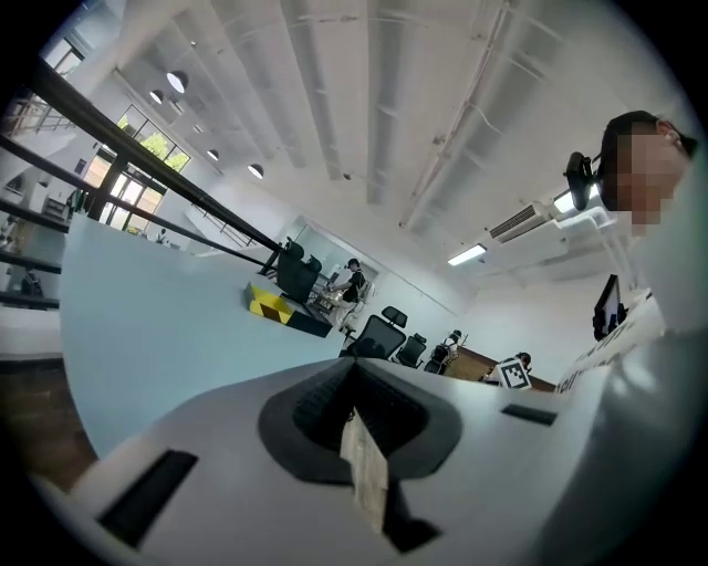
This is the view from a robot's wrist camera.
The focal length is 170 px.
I need to know: is the surface at x=212, y=327 nearer the camera than the surface at x=270, y=230 is? Yes
which one closer to camera, the surface at x=308, y=143 or the surface at x=341, y=230? surface at x=308, y=143
Say the depth of the surface at x=447, y=325. In feet, please. 14.9
What is the direct line distance between the surface at x=341, y=230 and the surface at x=214, y=186 (feet)? 16.4
Could you estimate how far the surface at x=214, y=186 is from the camera (feet)? 14.6
What's the as-the-crow-flies distance from the surface at x=270, y=230 to the surface at x=308, y=143 (feet)? 9.3
